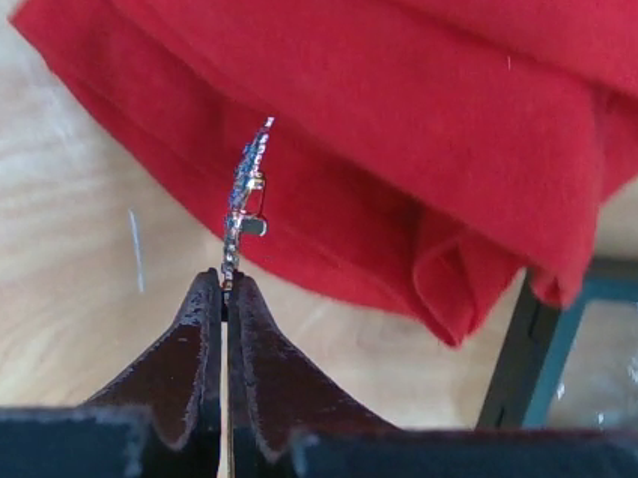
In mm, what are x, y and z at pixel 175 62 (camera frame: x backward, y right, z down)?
(-143, -33, -40)

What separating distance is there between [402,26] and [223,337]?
69 millimetres

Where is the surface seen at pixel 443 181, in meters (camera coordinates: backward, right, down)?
(-0.139, 0.025, -0.012)

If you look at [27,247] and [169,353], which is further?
[27,247]

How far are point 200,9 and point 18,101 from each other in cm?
5.6

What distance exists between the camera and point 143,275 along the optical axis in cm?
17.0

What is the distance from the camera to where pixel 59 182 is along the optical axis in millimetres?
156

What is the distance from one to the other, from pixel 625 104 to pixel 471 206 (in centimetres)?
5.0

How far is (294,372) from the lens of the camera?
9.2 centimetres

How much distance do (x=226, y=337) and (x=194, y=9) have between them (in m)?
0.062

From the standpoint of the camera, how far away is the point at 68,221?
0.160m

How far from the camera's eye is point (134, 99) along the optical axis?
0.146 metres

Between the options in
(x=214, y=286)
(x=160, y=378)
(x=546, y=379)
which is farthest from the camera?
(x=546, y=379)

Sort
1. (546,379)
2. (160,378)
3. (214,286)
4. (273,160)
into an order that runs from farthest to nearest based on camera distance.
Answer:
(546,379), (273,160), (214,286), (160,378)

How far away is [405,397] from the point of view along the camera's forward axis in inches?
8.03

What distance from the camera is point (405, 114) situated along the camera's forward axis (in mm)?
136

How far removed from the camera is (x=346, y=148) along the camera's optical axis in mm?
138

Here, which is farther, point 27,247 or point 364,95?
point 27,247

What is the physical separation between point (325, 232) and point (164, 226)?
42 millimetres

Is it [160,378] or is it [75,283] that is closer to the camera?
[160,378]

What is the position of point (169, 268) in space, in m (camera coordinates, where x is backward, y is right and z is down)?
(-0.171, -0.040, 0.008)

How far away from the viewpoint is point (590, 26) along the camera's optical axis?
0.133 metres

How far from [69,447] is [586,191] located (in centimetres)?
13.2
